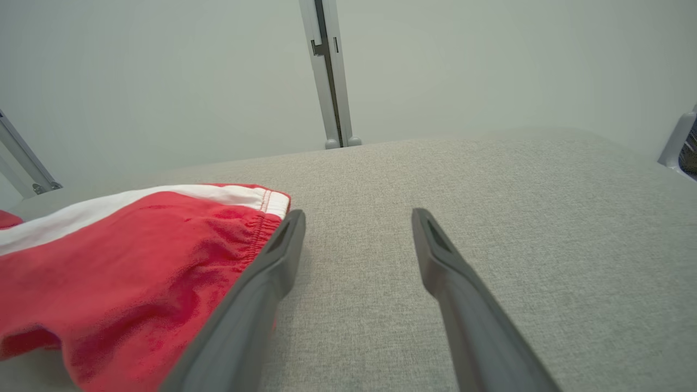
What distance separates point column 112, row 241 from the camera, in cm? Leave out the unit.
15.4
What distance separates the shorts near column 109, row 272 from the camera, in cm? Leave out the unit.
14.3
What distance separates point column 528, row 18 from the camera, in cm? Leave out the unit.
62.3
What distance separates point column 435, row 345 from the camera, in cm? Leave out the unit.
16.5
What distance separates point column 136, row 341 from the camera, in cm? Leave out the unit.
13.0
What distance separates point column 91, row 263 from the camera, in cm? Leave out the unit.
14.7
